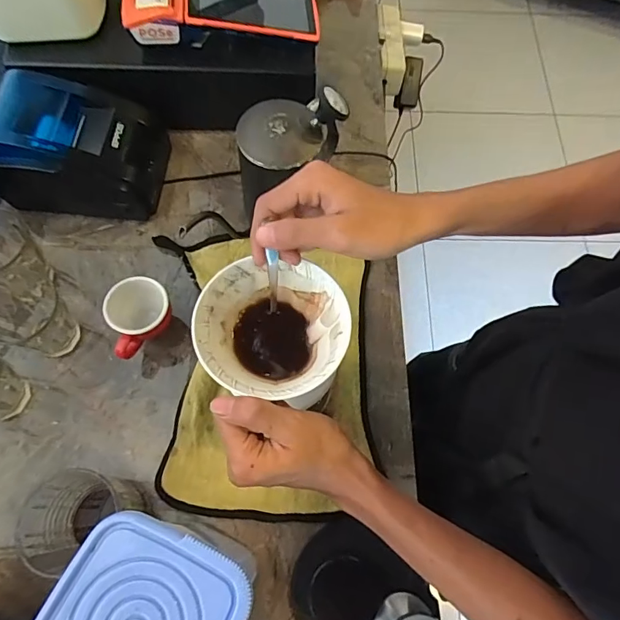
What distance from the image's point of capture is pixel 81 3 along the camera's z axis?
52.1 cm

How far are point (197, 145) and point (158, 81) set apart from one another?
3.49 inches

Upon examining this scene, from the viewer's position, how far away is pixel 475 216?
32.7cm

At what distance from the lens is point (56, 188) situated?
0.53m

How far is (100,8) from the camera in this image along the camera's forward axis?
21.64 inches

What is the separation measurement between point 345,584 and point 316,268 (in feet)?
0.96

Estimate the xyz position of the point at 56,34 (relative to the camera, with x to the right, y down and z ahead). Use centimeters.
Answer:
(-28.4, -30.8, 54.0)

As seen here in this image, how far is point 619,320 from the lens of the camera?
0.893ft

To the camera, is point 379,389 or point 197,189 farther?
point 197,189

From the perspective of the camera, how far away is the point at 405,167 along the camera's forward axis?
4.564 ft

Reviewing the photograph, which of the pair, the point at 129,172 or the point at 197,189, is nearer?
the point at 129,172

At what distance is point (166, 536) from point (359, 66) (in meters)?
0.68

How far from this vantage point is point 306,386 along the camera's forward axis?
12.51 inches

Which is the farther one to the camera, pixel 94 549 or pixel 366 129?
pixel 366 129

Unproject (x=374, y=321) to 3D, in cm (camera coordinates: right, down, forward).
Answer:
(7.7, 1.4, 53.7)

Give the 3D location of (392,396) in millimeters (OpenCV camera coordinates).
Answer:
(92, 96, 496)

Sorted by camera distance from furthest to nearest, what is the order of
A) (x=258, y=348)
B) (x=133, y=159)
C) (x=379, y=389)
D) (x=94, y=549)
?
(x=133, y=159) > (x=379, y=389) > (x=258, y=348) > (x=94, y=549)

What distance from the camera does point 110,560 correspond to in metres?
0.27

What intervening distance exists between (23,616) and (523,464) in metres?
0.46

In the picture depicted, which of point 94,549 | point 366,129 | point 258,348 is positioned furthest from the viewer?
point 366,129

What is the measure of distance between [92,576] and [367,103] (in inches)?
25.50

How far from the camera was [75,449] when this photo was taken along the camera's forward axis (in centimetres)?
47.0

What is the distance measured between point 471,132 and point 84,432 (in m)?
1.89
